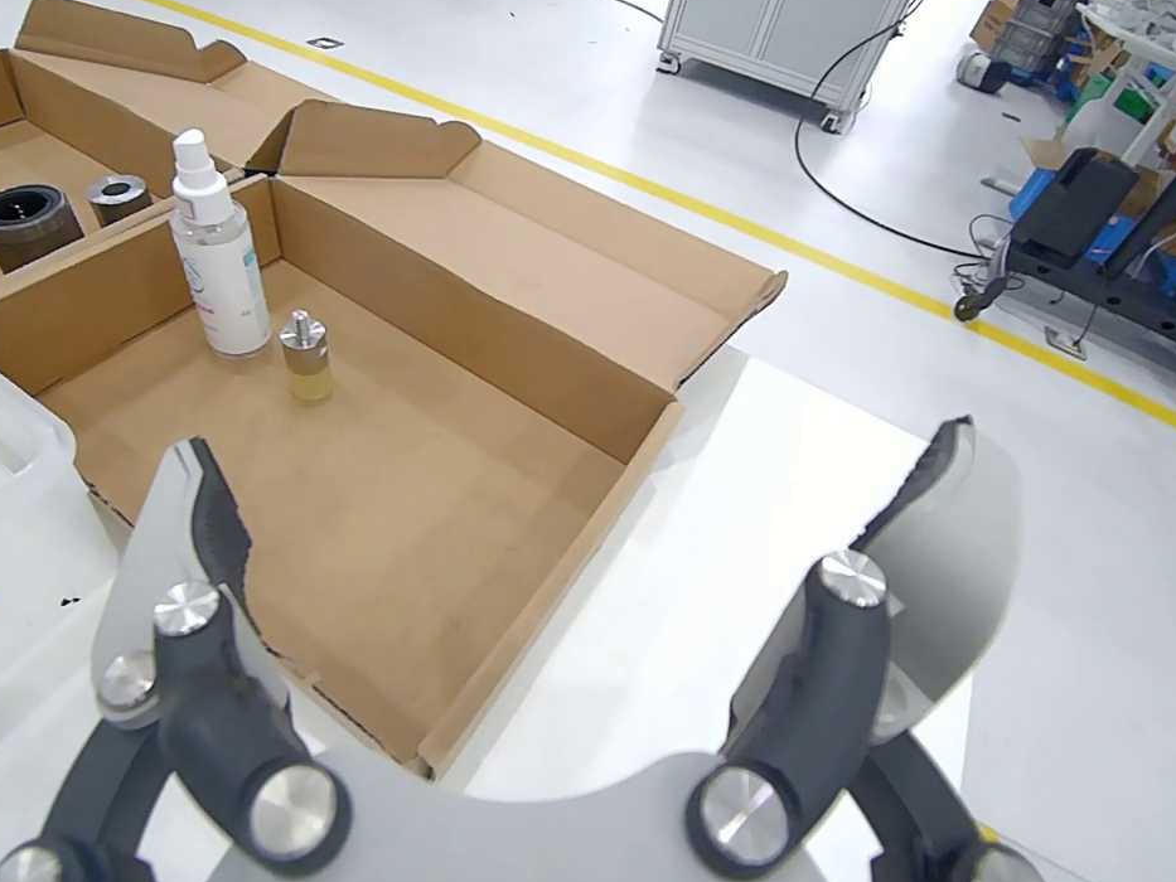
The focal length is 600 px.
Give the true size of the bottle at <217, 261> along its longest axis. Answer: Roughly 139 millimeters.
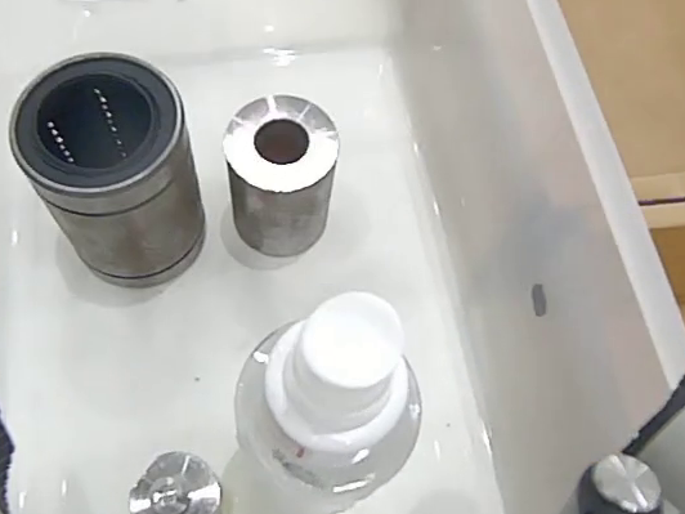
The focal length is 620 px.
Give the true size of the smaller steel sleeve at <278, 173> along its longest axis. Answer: Roughly 61 millimeters.
